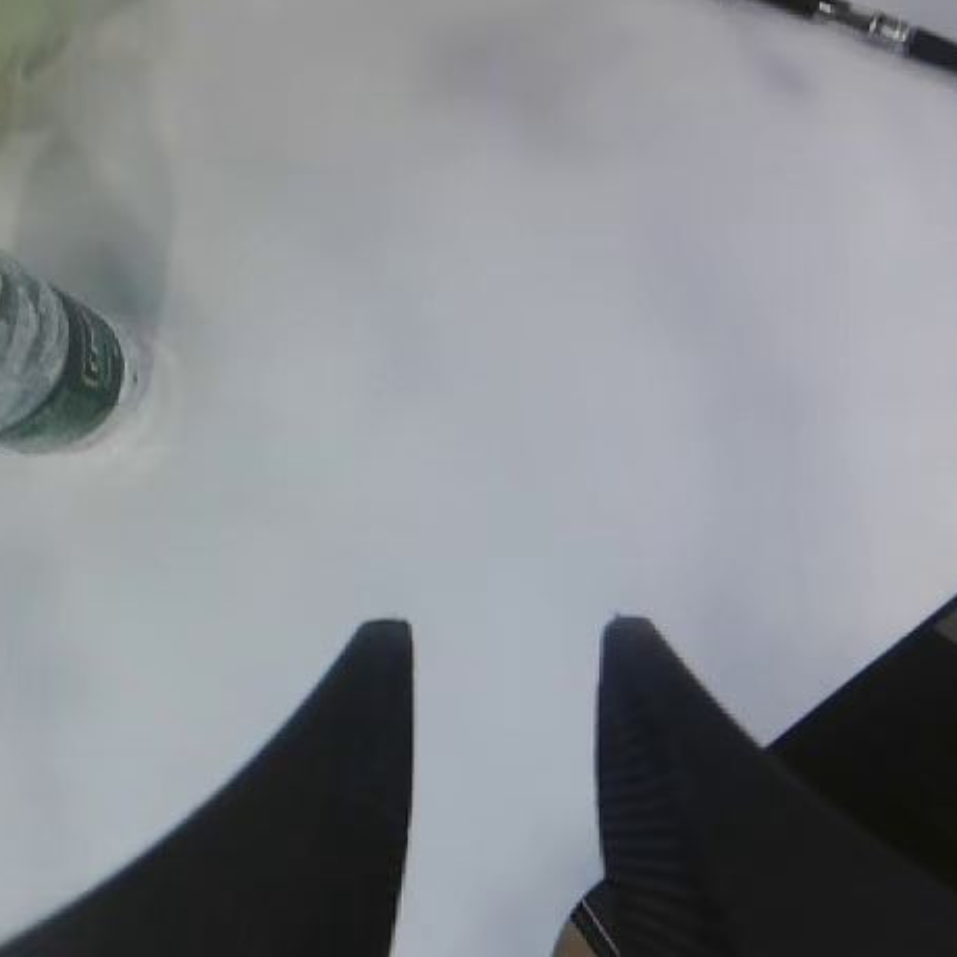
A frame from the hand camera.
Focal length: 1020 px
Prompt: Give the two-axis move, ignoring depth, that centers the gripper on the black pen at (876, 26). (Unit: cm) Just the number. Positive means right and up.
Response: [15.9, 7.3]

Prompt: Still short of the black pen at (876, 26) after the jaws advance 84cm straight ahead?
Response: No

